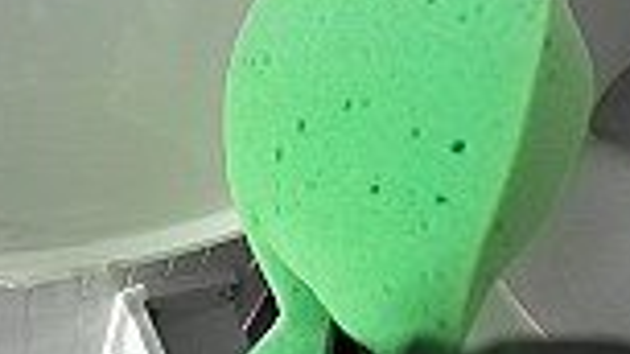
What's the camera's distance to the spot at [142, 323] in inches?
Measured from the camera, the spot at [142, 323] is 27.3 inches away.
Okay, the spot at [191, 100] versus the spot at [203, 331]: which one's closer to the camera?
Between the spot at [191, 100] and the spot at [203, 331], the one that comes first in depth is the spot at [191, 100].
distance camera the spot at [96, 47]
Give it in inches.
The distance between the lens and the spot at [96, 47] is 6.8 inches.
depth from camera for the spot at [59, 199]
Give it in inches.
The depth at the spot at [59, 199] is 7.8 inches.
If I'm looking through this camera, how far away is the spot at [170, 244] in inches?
The camera sees the spot at [170, 244] at a depth of 9.2 inches.
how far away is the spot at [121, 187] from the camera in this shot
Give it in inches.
The distance between the camera and the spot at [121, 187] comes out to 8.4 inches.
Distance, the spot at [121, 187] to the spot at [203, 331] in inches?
distance from the spot at [121, 187] to the spot at [203, 331] is roughly 30.8 inches
